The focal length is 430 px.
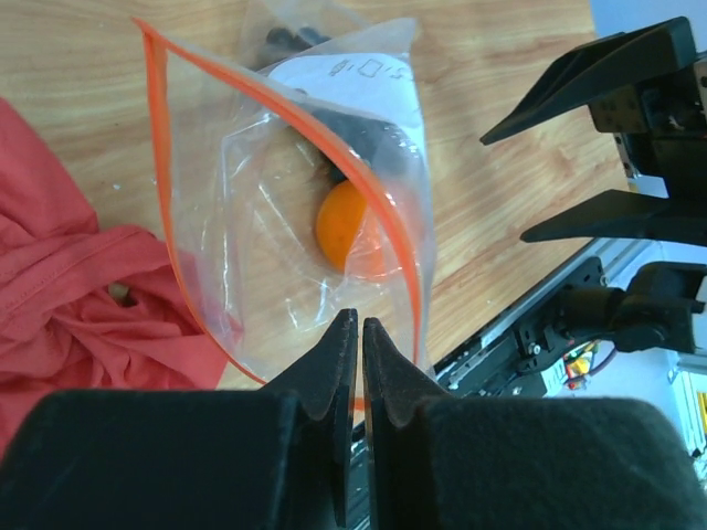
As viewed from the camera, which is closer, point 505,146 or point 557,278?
point 505,146

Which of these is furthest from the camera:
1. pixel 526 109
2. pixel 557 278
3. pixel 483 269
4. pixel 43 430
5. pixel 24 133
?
pixel 557 278

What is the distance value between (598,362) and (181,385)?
546 millimetres

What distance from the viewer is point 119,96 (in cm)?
26.2

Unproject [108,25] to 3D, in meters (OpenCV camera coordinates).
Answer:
(-0.153, -0.148, 0.258)

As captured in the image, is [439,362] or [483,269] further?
[483,269]

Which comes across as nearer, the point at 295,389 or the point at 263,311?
the point at 295,389

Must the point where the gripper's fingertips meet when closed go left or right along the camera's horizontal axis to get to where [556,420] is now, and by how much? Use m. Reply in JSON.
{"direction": "right", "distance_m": 0.016}

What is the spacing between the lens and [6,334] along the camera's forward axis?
193 mm

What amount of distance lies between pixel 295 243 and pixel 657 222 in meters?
0.24

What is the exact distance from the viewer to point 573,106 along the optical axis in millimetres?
250

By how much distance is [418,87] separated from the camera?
0.40 m

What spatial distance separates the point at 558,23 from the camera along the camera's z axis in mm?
545

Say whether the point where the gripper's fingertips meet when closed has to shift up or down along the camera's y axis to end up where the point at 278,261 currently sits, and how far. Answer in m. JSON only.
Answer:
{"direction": "up", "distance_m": 0.024}

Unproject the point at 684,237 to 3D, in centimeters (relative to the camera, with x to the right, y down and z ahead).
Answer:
(19.1, -1.8, 25.1)

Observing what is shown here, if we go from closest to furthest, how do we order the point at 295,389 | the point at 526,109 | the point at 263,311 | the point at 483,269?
the point at 295,389 → the point at 526,109 → the point at 263,311 → the point at 483,269

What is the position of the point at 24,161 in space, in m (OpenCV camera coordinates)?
(-0.171, -0.055, 0.217)

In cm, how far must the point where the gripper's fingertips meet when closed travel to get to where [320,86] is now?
11.4

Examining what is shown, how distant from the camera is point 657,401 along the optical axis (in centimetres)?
70.6

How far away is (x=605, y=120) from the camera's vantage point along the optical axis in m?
0.29

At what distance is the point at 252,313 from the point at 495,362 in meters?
0.28

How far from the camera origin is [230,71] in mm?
159

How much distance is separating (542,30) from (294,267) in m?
0.45

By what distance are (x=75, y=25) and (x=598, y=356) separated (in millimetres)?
647

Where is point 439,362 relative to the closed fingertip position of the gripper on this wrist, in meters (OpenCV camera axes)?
(0.077, 0.073, 0.270)

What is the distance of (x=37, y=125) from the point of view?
0.781ft

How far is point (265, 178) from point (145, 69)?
0.331 ft
